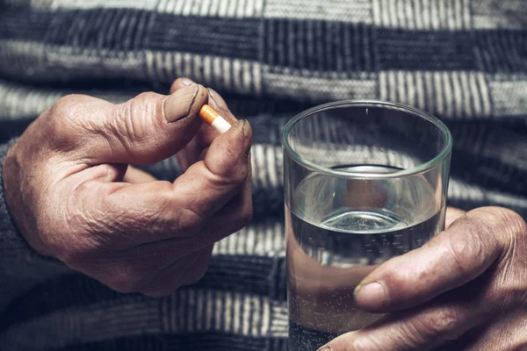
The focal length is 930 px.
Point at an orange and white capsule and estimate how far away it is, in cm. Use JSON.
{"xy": [214, 119], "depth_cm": 40.7}
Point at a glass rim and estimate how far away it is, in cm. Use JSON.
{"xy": [366, 174], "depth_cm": 37.8}
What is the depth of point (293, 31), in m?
0.582
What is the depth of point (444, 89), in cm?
57.8
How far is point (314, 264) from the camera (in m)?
0.392
